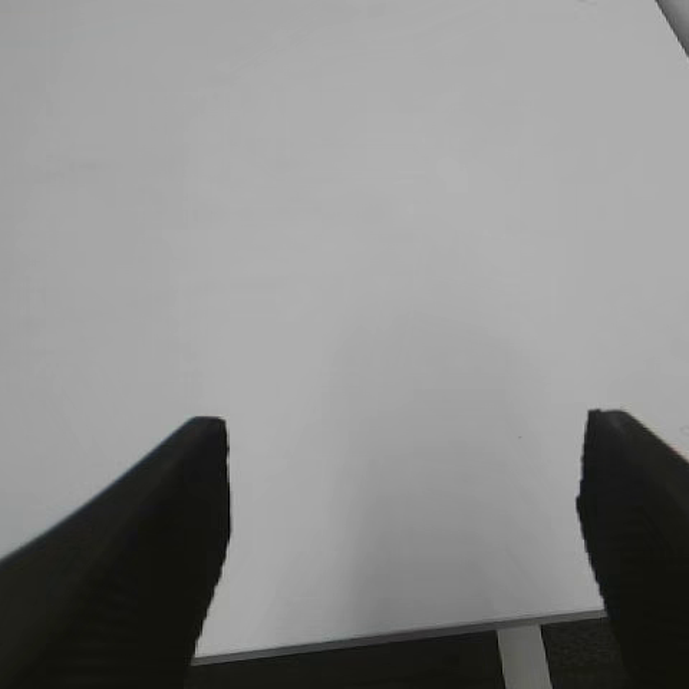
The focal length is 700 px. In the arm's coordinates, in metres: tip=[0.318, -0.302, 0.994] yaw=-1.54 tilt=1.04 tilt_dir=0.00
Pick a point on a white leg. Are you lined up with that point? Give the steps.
White leg: pixel (521, 653)
Going straight down, the gripper lands at: (372, 679)
Gap right in the image ≈ 0.071 m
Gap up in the image ≈ 0.014 m
Image right, in the arm's axes = (cos(yaw), sin(yaw)) = (cos(-1.54), sin(-1.54)) = (0.031, -1.000)
Image up, in the arm's axes = (-sin(yaw), cos(yaw)) = (1.000, 0.031)
Move = gap right × image right + gap up × image up = 0.071 × (0.031, -1.000) + 0.014 × (1.000, 0.031) = (0.016, -0.071) m
New position = tip + move = (0.318, -0.302) + (0.016, -0.071) = (0.334, -0.373) m
Distance to move = √(0.016² + (-0.071)²) = 0.073 m
Lined up (within 0.02 m)? 0.073 ≥ 0.02, so no
